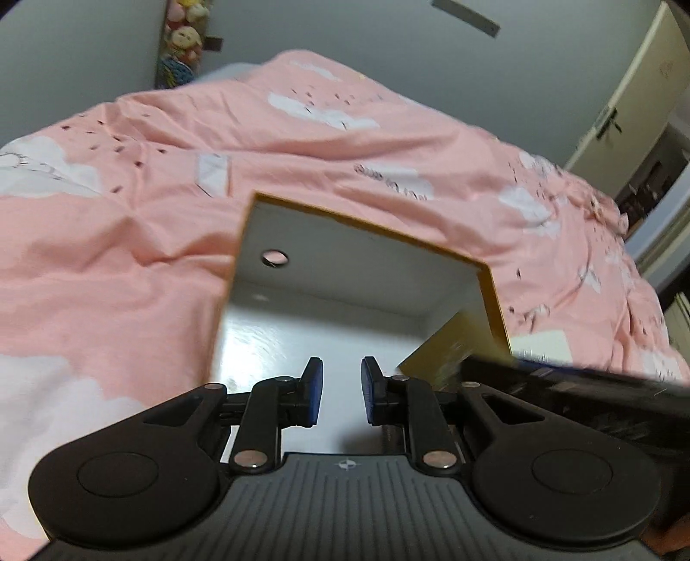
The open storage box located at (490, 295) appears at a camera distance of 26.7 cm.
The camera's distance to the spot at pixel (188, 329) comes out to 22.8 cm.
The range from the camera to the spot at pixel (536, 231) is 61.8 cm.
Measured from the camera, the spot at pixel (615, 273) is 70.7 cm away.
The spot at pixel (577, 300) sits 52.2 cm from the camera.
